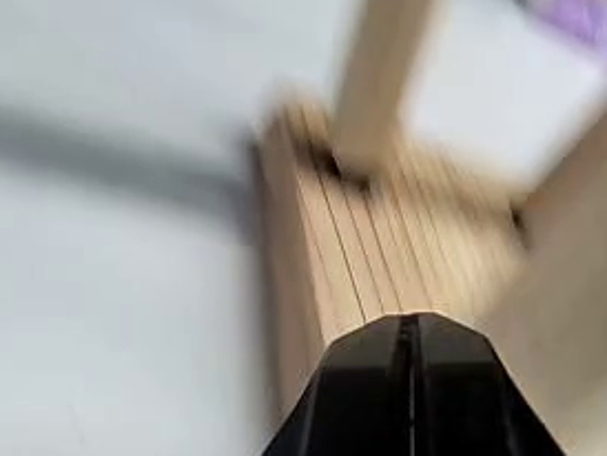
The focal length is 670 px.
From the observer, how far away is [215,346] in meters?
0.195

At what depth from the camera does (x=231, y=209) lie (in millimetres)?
248

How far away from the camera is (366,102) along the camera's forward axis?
0.229 metres

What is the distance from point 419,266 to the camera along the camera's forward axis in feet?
0.736

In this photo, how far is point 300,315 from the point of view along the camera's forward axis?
19.6 cm

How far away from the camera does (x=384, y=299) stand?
203 mm

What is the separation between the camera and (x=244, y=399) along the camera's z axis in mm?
184

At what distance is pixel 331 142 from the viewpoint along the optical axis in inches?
9.67

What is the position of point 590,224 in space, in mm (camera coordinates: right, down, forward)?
(58, -1, 129)

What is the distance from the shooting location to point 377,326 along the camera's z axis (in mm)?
90

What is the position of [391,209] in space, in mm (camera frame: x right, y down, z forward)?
(32, -7, 245)

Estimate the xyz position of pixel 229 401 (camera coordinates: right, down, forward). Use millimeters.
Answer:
(-20, 47, 181)
